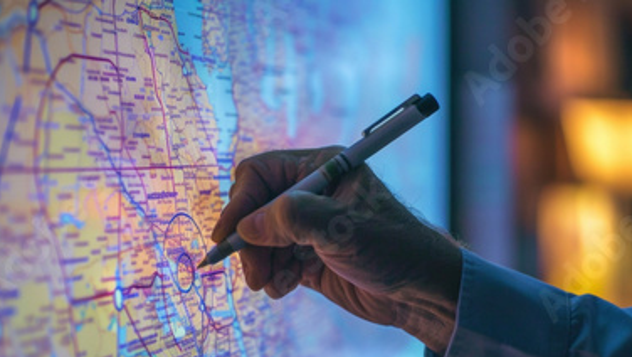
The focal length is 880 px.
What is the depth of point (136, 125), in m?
0.377
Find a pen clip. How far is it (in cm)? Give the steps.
Position in the image: (390, 115)
Opposite edges: (362, 135), (417, 95)
Apparent span = √((417 - 362)² + (135 - 95)²) = 68 px
Physical span ≈ 3.3 cm
Depth = focal length × physical span / apparent span = 880 × 3.3 / 68 = 42.7 cm
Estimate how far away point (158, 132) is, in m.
0.391
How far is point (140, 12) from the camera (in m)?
0.380
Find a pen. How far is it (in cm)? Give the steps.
Position in the image: (347, 159)
Opposite edges: (199, 266), (432, 96)
Apparent span = √((432 - 199)² + (266 - 96)²) = 288 px
Physical span ≈ 13.7 cm
Depth = focal length × physical span / apparent span = 880 × 13.7 / 288 = 41.9 cm
